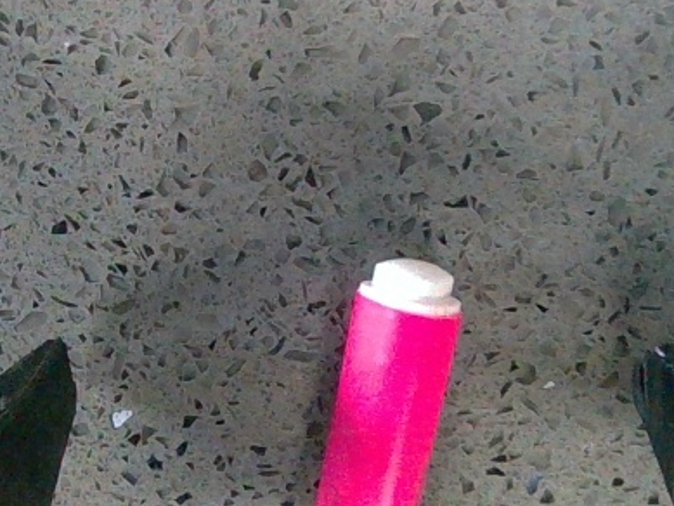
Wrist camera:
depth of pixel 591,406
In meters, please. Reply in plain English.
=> It's roughly 0.111 m from the lens.
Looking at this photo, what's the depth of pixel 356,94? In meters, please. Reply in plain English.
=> It's about 0.104 m away.
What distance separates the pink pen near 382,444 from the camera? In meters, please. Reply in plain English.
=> Depth: 0.100 m.
